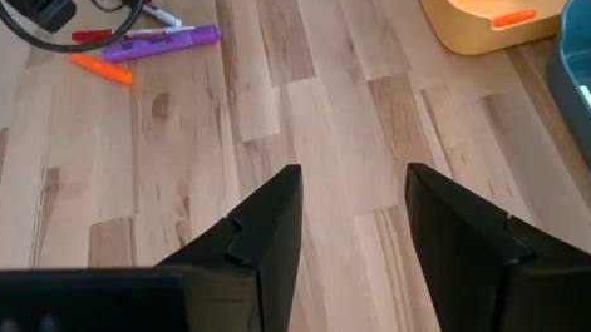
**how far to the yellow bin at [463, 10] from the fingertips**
24.8 centimetres.

